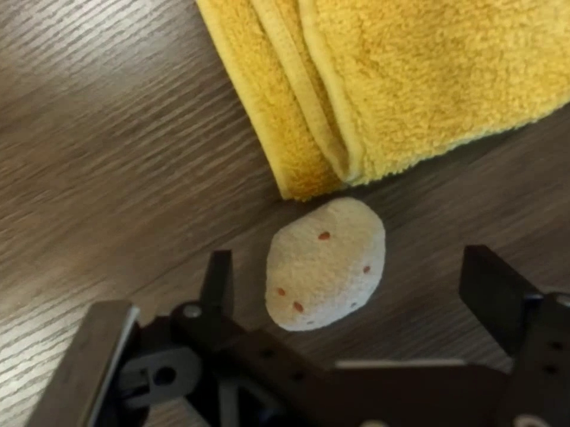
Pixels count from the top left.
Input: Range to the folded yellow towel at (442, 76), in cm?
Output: Close to 15.5 centimeters.
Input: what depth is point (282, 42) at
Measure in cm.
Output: Its depth is about 15.5 centimeters.
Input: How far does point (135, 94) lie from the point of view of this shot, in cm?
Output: Estimated at 16.8 centimeters.
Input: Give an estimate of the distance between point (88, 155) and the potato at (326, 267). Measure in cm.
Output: Around 10.4 centimeters.
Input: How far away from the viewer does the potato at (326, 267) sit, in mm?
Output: The potato at (326, 267) sits about 156 millimeters away.
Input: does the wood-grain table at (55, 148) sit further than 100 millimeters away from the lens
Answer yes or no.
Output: yes
